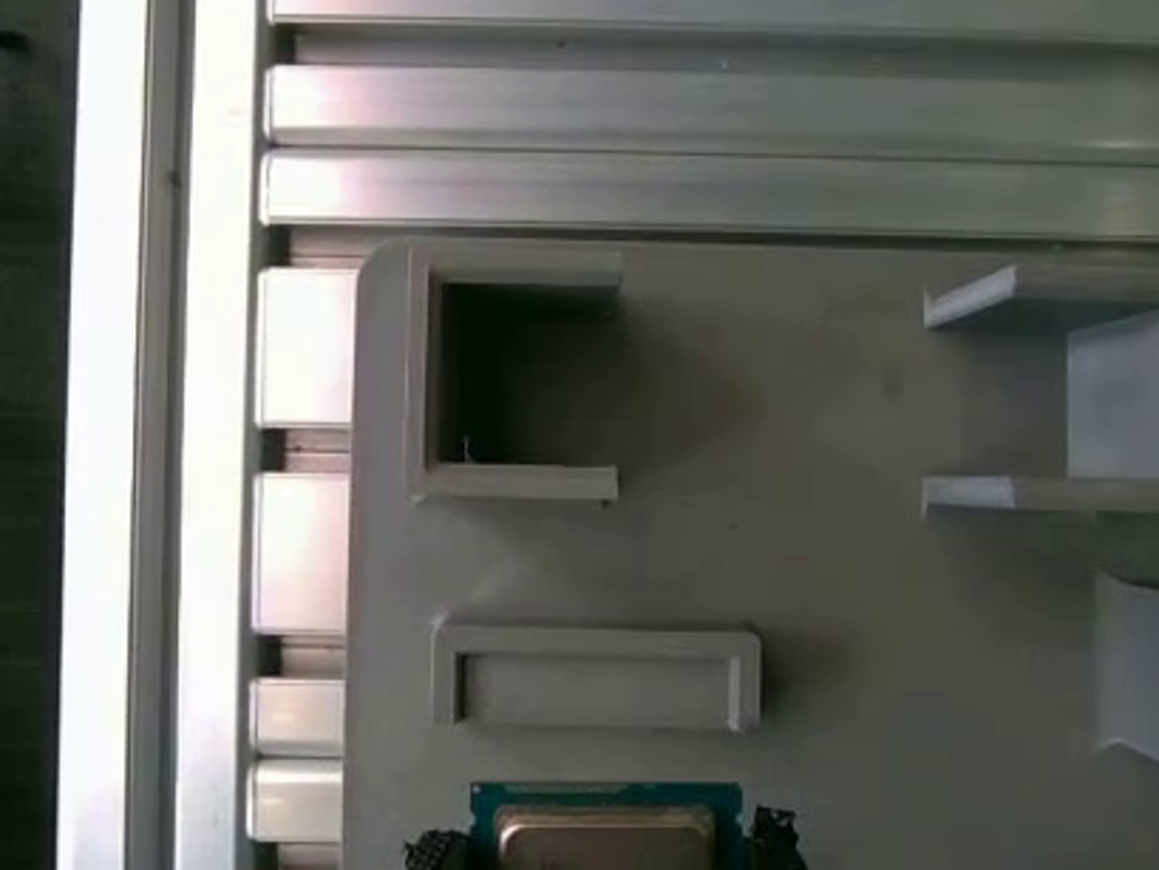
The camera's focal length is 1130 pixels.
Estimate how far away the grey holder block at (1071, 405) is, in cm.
17.6
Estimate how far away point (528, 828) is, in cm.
15.0
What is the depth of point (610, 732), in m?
0.210
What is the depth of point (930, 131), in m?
0.221
